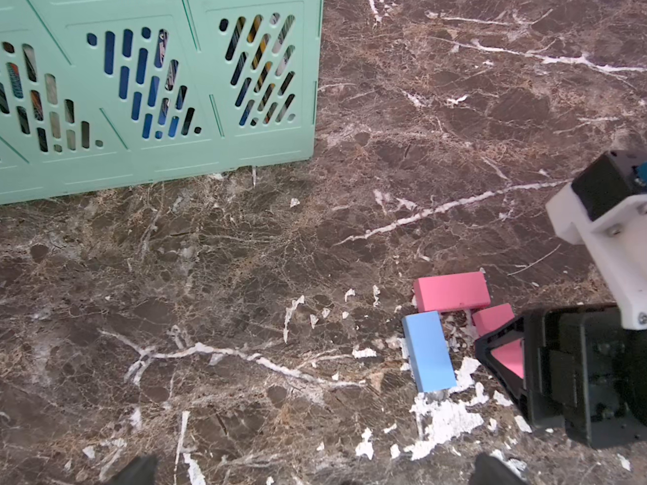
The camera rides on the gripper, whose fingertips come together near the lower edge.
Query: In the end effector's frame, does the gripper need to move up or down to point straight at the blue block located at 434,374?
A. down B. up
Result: A
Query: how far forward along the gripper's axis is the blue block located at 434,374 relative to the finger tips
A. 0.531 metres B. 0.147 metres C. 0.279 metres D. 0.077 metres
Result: B
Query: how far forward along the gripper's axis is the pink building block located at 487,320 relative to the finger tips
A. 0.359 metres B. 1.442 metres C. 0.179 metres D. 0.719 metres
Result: C
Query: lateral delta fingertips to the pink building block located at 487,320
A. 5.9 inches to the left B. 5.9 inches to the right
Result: B
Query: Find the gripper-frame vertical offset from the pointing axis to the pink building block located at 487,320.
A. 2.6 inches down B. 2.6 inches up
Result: A
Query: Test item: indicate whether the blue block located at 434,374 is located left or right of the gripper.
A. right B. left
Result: A
